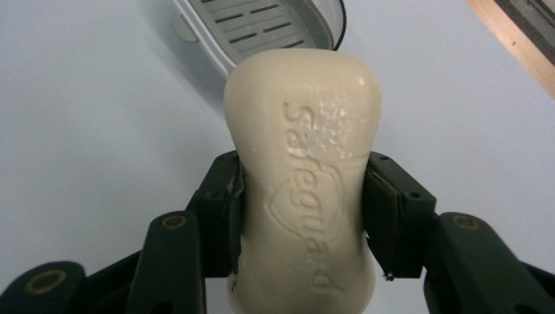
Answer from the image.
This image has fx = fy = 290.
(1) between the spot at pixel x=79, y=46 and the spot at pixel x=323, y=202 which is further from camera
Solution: The spot at pixel x=79, y=46.
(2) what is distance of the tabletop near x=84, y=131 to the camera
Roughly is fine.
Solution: Approximately 19 cm.
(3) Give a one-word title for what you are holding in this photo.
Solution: Soap
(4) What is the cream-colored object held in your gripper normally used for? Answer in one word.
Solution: Washing
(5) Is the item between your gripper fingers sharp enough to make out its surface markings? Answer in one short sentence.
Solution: Yes, it is in focus enough for its surface markings to be made out.
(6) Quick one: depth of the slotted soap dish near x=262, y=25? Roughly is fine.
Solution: Approximately 19 cm.
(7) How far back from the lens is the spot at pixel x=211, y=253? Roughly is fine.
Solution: Approximately 7 cm.
